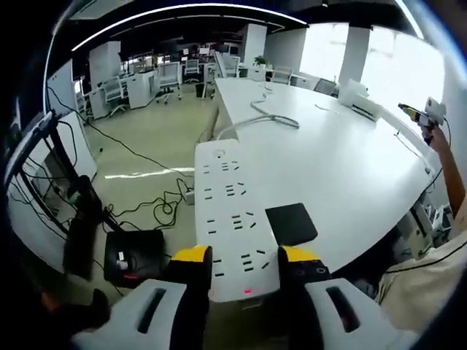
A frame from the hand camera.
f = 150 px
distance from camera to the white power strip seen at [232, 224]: 14.4 cm.
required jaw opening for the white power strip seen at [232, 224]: 7.2 cm.
